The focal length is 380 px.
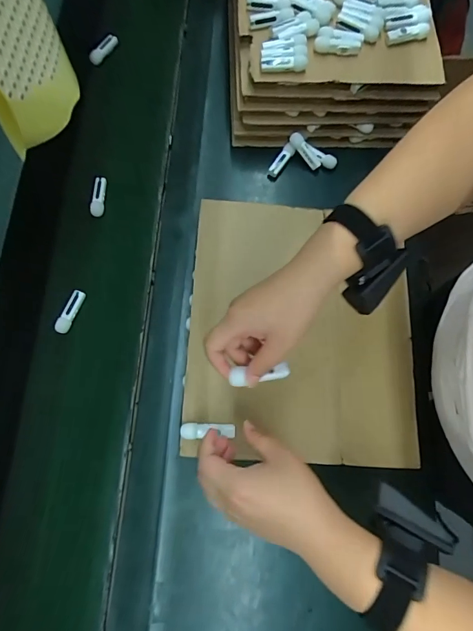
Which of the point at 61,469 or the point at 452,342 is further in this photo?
the point at 61,469

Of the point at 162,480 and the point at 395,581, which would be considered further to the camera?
the point at 162,480

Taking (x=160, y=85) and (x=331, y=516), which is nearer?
(x=331, y=516)

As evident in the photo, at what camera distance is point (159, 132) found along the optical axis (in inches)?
29.38

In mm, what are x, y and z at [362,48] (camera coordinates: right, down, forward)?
(180, -384, 540)

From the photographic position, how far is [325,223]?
332 millimetres

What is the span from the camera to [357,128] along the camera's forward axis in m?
0.608

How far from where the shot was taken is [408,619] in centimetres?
26.7

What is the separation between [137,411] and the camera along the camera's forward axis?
0.529 metres

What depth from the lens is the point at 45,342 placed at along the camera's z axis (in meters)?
0.579

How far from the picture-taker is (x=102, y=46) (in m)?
0.667

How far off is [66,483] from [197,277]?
0.350 metres

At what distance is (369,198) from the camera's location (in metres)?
0.311

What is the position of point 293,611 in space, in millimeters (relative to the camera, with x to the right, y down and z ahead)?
(70, 367, 466)

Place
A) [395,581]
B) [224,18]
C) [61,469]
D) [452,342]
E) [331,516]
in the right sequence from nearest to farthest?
[395,581] < [331,516] < [452,342] < [61,469] < [224,18]

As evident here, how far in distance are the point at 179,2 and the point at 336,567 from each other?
3.117 feet

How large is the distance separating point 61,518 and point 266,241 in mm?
480

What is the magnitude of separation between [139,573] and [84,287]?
1.298 feet

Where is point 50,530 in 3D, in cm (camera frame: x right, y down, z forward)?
(-24.9, 28.8, 50.4)

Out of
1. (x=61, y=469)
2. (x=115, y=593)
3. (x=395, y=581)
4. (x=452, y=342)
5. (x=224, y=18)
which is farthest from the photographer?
(x=224, y=18)

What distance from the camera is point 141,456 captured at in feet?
1.665

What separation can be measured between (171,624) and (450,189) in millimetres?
552

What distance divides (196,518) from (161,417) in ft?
0.450
